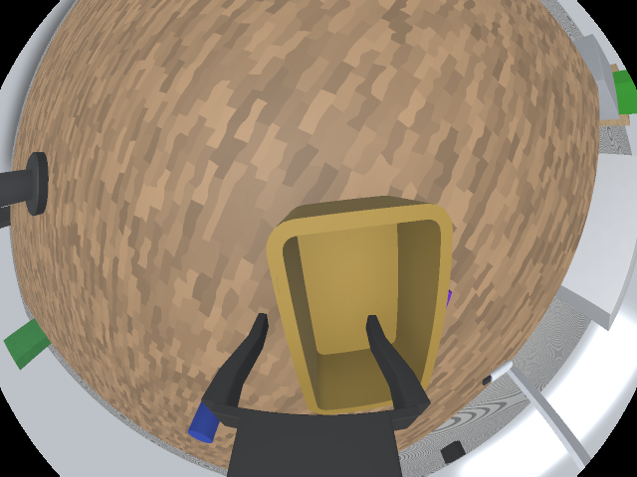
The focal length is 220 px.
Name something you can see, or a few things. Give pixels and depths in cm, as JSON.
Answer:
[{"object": "USB stick", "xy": [498, 372], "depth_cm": 17.3}, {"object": "cylinder", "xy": [204, 424], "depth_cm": 13.8}, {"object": "bin", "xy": [358, 289], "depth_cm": 14.2}]

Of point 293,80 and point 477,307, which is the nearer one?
point 293,80

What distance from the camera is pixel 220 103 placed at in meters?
0.114

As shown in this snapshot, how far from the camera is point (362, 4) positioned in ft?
0.307

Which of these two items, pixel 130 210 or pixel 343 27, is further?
pixel 130 210

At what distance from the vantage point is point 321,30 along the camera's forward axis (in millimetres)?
102

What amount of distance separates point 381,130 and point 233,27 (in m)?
0.137

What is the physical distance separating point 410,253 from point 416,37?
0.523 feet

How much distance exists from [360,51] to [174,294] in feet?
0.746

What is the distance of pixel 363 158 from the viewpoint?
0.410ft

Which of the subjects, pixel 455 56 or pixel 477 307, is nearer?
pixel 455 56

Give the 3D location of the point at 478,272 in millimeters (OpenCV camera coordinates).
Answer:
(131, 28, 145)

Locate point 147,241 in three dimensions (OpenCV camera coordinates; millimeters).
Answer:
(-135, 3, 136)

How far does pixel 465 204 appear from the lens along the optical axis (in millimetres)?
132

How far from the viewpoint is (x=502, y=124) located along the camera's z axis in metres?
0.115

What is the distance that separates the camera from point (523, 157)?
12.1cm

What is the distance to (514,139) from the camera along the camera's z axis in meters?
0.118

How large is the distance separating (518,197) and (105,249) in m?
0.377
